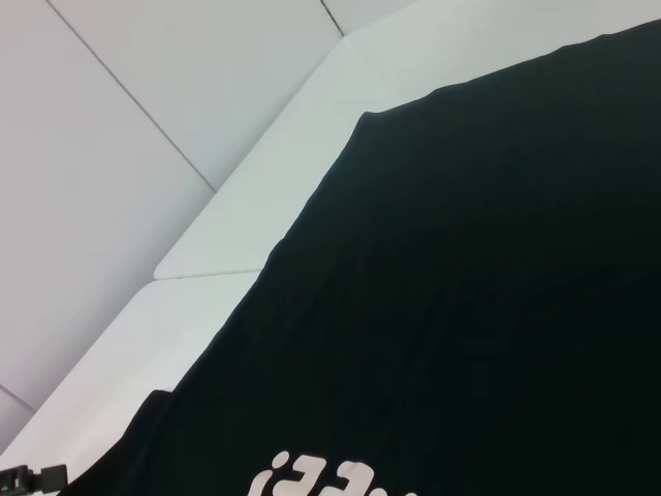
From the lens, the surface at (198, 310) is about 67.1 cm away.
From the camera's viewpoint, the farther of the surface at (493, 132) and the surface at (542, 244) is the surface at (493, 132).
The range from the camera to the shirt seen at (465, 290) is 43.8 cm.
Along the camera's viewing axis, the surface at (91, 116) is 82.9 cm out.
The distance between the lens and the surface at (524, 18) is 71.6 cm.
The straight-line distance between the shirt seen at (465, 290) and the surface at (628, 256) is 10.7 cm.
